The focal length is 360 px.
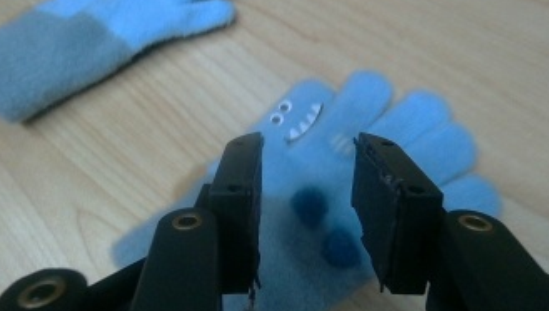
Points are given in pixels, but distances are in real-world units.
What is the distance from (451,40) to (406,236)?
0.13 m

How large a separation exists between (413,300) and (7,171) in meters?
0.17

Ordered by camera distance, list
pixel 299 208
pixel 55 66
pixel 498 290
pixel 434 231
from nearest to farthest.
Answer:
1. pixel 498 290
2. pixel 434 231
3. pixel 299 208
4. pixel 55 66

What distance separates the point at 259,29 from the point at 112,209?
109 millimetres

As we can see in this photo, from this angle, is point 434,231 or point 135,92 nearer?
point 434,231

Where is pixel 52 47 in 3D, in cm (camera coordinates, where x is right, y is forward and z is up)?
(-10.1, 16.2, 4.9)

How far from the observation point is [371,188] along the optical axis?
3.48 inches

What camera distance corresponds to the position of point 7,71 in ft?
0.52

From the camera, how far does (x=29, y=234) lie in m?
0.14

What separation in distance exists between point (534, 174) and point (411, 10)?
0.314 feet

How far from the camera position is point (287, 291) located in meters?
0.13

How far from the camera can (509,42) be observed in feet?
0.55

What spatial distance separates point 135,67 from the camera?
0.18 m

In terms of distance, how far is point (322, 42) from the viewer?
0.18m

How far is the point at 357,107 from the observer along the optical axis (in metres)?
0.16

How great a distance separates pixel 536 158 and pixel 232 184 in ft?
0.43

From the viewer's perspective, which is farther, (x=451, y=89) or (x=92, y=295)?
(x=451, y=89)

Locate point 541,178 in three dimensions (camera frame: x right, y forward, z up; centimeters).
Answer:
(10.3, 14.0, -0.9)

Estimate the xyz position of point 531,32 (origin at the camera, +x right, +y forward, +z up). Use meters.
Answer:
(0.122, 0.171, 0.058)

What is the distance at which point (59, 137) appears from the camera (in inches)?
6.35

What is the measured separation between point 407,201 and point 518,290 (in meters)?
0.02

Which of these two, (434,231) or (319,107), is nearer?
(434,231)

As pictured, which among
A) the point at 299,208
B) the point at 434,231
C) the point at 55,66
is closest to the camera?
the point at 434,231
